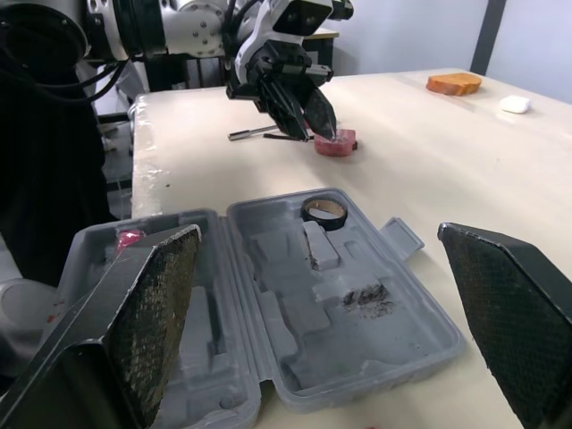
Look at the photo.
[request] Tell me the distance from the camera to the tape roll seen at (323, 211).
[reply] about 33.3 centimetres
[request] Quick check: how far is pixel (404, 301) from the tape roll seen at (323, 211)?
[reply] about 11.8 centimetres
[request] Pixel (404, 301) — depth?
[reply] about 24.6 centimetres
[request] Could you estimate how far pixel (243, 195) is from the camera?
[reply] about 38.2 centimetres
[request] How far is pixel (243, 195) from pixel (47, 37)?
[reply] about 21.4 centimetres
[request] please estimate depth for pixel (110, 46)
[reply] about 31.3 centimetres
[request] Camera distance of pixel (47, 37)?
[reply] about 27.6 centimetres
